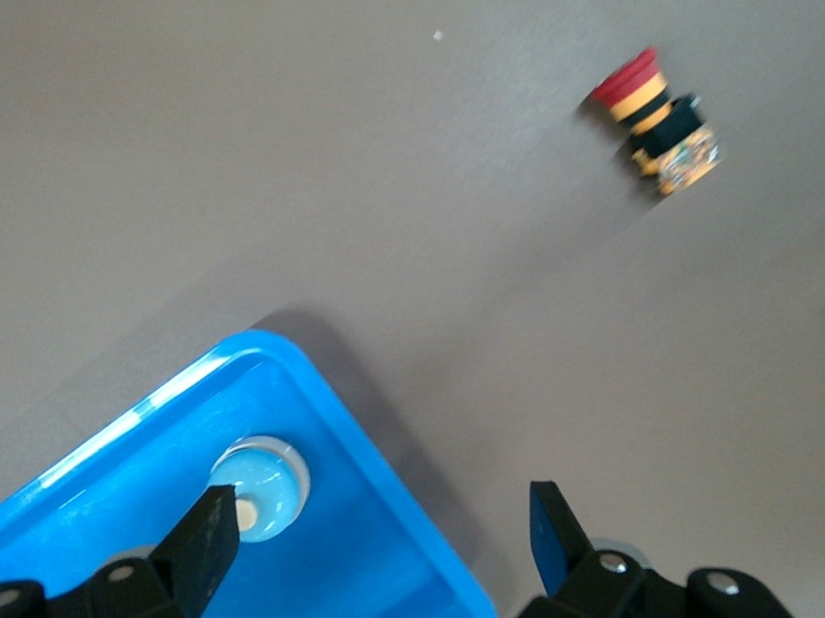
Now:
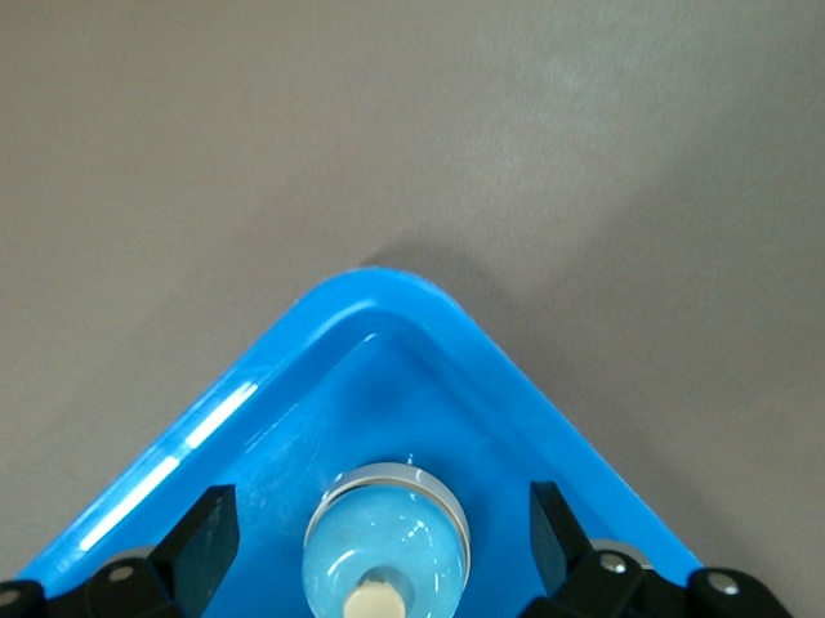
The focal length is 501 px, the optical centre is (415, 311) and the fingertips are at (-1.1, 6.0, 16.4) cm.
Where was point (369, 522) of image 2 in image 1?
[247, 468]
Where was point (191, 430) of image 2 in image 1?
[152, 404]
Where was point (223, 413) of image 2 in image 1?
[172, 396]
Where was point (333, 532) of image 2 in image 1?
[226, 471]
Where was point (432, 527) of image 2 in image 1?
[282, 476]
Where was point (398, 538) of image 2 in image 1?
[262, 480]
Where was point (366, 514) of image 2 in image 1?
[247, 464]
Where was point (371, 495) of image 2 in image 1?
[252, 454]
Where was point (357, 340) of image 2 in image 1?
[253, 364]
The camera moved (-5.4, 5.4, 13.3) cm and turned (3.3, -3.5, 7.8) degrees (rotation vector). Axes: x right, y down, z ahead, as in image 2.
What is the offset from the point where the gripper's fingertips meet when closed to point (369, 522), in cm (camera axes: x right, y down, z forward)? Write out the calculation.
Same point in image 1: (247, 468)
Lens distortion: small
Without the rotation = (247, 468) rotated by (-3.3, 3.5, -7.8) degrees = (302, 517)
Shift in x = 302 − 369 = -67 px
Pixels from centre = 302 − 415 = -113 px
Depth = (focal length × move right − pixels from centre × move ahead) ÷ shift = (501 × (-5.4) − (-113) × 13.3) ÷ (-67) = (-2705.4 − (-1502.9)) ÷ (-67) = -1202.5 ÷ (-67) = 17.9 cm
Right of the camera = (x − centre x) × depth ÷ focal length = (369 − 415) × 17.9 ÷ 501 = -1.6 cm
Down from the camera = (y − centre y) × depth ÷ focal length = (522 − 311) × 17.9 ÷ 501 = 7.5 cm
Offset = (right, down, depth) − fingertips = (-1.6, 7.5, 17.9) − (-1.1, 6.0, 16.4) = (-0.5, 1.5, 1.5) cm
Between the fingers? no
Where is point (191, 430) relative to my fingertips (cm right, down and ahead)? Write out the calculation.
Same point in image 1: (152, 404)
Lens distortion: small, but there's too little parallax to triangulate reliably
Estimated depth ≈ 16.7 cm
Right of the camera = (x − centre x) × depth ÷ focal length = (191 − 415) × 16.7 ÷ 501 = -7.5 cm
Down from the camera = (y − centre y) × depth ÷ focal length = (430 − 311) × 16.7 ÷ 501 = 4.0 cm
Offset = (right, down, depth) − fingertips = (-7.5, 4.0, 16.7) − (-1.1, 6.0, 16.4) = (-6.4, -2.0, 0.3) cm
Between the fingers? no
